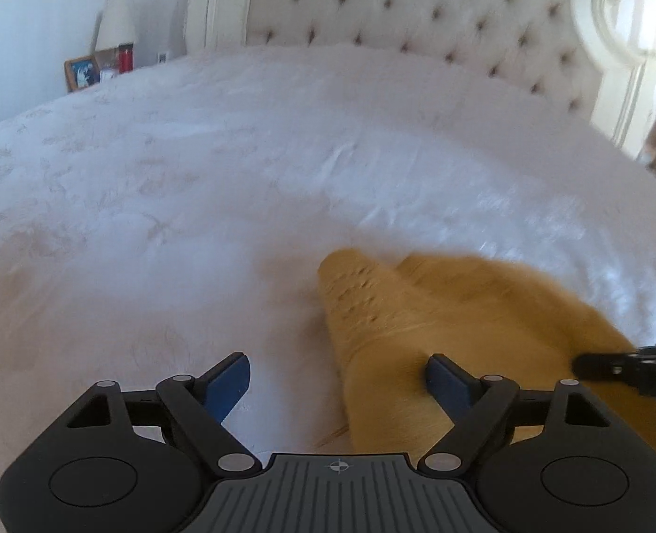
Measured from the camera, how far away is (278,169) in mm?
358

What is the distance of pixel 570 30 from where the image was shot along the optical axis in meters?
0.75

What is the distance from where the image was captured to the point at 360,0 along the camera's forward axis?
0.91 meters

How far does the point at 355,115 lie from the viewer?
1.858ft

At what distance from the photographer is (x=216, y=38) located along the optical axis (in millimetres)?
1060

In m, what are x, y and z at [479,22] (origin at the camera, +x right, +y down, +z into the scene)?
(0.485, -0.814, 0.855)

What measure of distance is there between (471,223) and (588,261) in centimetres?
15.0

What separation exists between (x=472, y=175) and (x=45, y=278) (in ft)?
1.60

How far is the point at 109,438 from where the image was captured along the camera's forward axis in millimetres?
61

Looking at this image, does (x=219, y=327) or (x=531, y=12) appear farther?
(x=531, y=12)

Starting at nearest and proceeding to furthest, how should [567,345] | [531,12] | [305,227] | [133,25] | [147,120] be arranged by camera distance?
[567,345] < [305,227] < [147,120] < [531,12] < [133,25]

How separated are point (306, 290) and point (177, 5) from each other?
59.23 inches

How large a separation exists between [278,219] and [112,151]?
27.0cm

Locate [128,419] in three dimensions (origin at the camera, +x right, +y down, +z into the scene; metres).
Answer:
(-0.051, 0.038, 0.070)

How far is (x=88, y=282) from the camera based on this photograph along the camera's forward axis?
19.6 centimetres

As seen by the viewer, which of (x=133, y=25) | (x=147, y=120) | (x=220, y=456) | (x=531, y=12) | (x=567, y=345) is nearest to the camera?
(x=220, y=456)

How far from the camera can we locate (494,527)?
0.132 ft

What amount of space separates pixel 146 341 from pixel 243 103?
53.1 centimetres

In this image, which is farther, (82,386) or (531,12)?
(531,12)

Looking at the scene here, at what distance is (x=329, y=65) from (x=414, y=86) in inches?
9.39

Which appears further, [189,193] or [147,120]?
[147,120]

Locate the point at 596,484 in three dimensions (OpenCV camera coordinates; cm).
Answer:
(5.2, 4.2, 4.1)

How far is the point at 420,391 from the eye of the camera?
0.436ft
